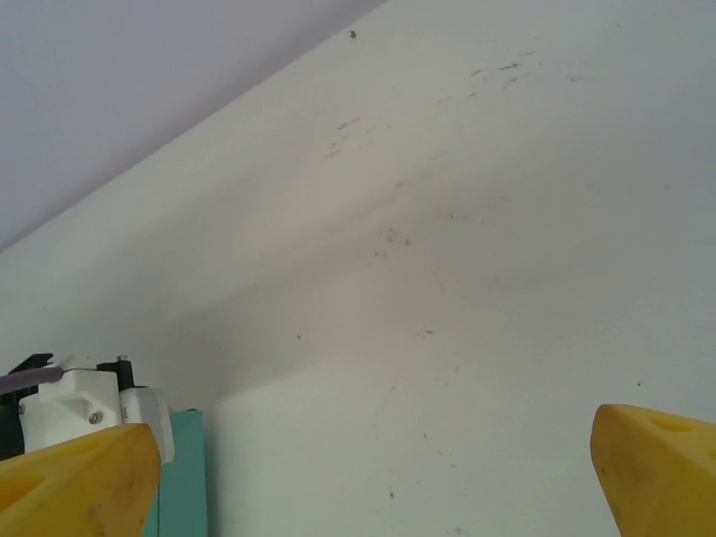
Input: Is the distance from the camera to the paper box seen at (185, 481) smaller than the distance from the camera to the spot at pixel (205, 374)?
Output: yep
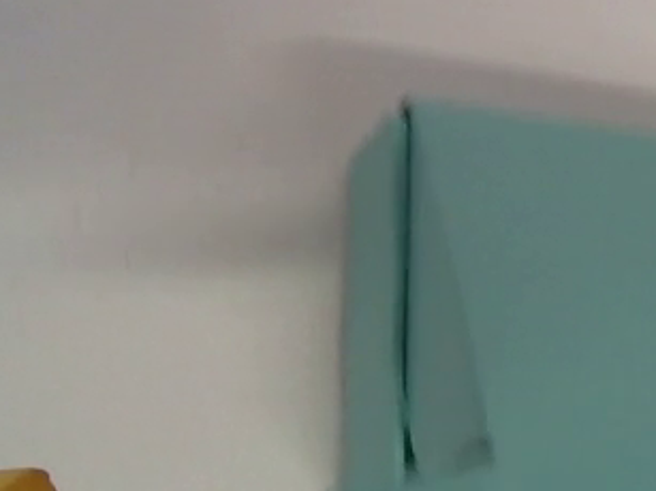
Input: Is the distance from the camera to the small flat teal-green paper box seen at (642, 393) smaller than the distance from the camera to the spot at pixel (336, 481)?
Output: yep
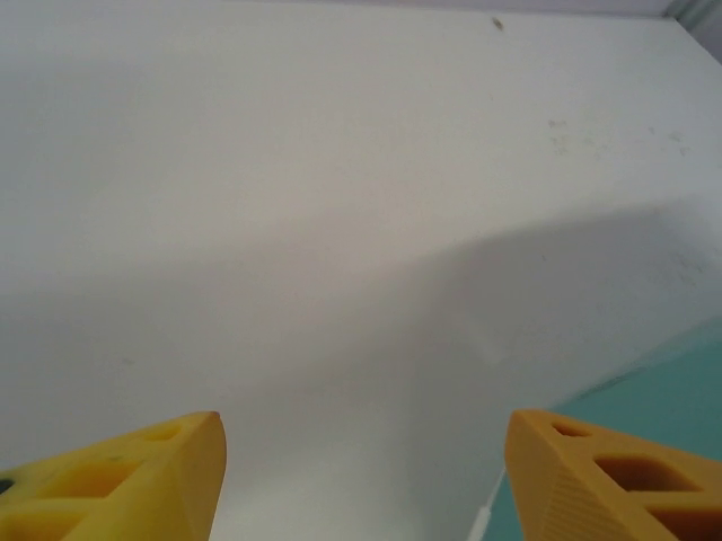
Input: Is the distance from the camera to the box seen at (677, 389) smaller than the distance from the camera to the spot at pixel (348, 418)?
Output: nope
